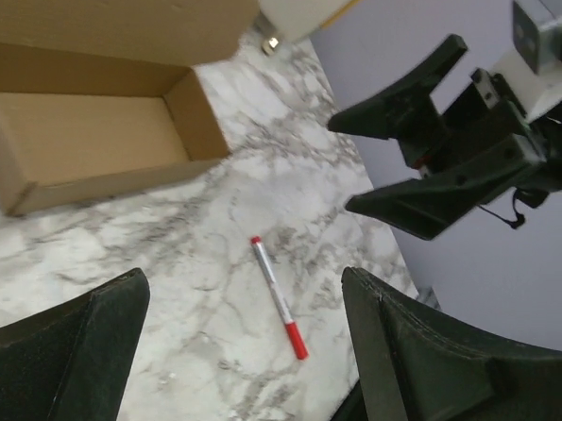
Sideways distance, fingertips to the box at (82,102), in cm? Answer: left: 14.1cm
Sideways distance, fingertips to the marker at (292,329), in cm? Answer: right: 3.9cm
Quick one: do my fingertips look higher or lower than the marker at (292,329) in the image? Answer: higher
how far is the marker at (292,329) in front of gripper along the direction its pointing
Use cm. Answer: 9.1cm
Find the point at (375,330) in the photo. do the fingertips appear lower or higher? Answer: higher
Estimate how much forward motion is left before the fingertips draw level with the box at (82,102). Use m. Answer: 0.197m
